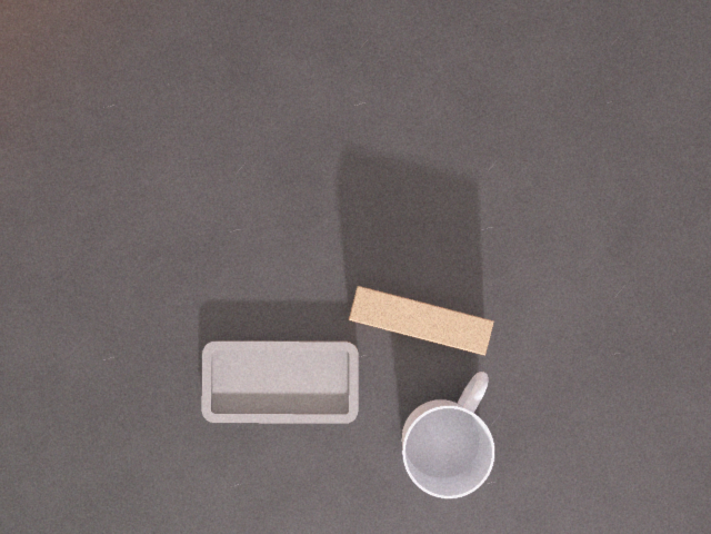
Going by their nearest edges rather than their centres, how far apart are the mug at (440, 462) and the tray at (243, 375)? 0.042 metres
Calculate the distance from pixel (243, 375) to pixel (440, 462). 0.188 metres
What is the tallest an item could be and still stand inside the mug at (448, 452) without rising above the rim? 0.058 metres
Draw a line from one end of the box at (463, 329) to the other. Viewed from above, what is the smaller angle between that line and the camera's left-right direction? 15°
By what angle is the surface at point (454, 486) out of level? 88°
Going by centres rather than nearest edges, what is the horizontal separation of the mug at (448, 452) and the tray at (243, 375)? 0.150 metres
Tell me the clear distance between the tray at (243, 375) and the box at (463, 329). 0.020 metres
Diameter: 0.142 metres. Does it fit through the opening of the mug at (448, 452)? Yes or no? no
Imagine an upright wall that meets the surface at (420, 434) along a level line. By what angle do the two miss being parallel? 90°
